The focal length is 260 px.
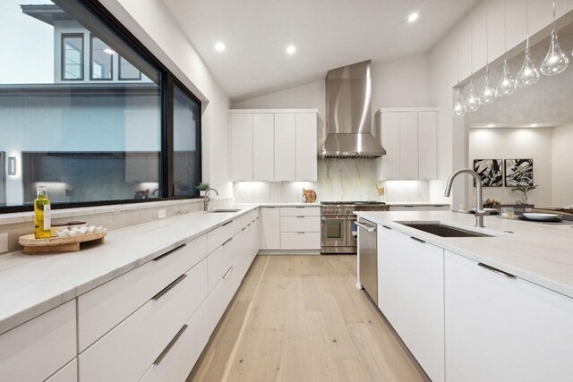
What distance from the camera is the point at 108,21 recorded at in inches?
72.9

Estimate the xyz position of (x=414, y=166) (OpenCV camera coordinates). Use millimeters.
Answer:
(2220, -421, 4496)

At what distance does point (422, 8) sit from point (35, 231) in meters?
4.37

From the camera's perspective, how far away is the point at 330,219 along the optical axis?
4398mm

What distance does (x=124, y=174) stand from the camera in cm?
212

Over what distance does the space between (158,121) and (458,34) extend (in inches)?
174

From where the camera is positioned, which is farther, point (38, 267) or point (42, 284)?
point (38, 267)

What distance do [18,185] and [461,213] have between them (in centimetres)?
326

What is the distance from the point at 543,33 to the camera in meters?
2.62

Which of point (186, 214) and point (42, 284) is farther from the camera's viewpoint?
point (186, 214)

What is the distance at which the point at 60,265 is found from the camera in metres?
0.89

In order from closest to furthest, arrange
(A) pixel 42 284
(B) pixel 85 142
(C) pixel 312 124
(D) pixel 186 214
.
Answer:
1. (A) pixel 42 284
2. (B) pixel 85 142
3. (D) pixel 186 214
4. (C) pixel 312 124

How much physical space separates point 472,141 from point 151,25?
19.5ft

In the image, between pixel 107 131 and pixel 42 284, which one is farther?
pixel 107 131

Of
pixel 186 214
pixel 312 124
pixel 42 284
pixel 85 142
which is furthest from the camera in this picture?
pixel 312 124

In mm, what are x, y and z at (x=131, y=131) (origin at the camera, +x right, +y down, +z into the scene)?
(-1323, -511, 2201)

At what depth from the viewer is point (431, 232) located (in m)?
2.10

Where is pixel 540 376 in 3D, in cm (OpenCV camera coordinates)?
(75, 55, 77)

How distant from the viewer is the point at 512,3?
285 centimetres

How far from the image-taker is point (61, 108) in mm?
1525

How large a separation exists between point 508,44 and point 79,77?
4.17 metres

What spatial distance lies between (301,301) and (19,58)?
262cm

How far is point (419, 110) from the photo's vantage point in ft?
14.7
